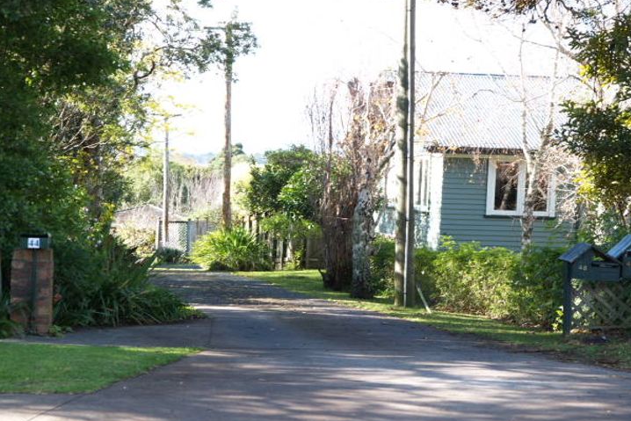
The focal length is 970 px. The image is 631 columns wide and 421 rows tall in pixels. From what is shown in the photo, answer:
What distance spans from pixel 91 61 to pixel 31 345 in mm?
4923

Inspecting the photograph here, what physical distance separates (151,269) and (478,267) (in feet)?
19.8

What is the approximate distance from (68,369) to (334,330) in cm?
606

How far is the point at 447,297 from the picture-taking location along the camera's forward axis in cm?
1950

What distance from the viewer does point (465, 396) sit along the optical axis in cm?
800

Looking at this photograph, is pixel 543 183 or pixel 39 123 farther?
pixel 543 183

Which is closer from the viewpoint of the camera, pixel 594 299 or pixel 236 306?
pixel 594 299

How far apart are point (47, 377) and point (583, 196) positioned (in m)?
10.1

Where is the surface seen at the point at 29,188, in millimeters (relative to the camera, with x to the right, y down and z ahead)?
(-4058, -312, 13790)

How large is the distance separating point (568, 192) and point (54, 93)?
14006 mm

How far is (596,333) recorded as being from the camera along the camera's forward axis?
13.8 meters

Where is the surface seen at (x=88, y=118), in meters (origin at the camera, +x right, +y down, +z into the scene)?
(-5.41, -2.20, 23.15)

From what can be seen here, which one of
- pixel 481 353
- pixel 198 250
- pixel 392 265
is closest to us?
pixel 481 353

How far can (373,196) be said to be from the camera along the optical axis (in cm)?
2224

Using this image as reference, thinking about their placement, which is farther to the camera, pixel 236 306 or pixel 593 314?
pixel 236 306

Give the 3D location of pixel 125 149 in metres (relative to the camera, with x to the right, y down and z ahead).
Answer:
(-5.04, -1.61, 25.74)

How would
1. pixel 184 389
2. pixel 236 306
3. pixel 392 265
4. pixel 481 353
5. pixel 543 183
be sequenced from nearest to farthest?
pixel 184 389, pixel 481 353, pixel 236 306, pixel 392 265, pixel 543 183

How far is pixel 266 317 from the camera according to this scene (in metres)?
16.0

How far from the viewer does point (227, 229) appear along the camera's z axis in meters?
33.9

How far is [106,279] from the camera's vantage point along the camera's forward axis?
1448cm

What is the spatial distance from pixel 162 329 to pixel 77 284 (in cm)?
135

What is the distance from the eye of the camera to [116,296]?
47.5 feet

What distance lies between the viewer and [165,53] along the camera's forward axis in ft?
77.0
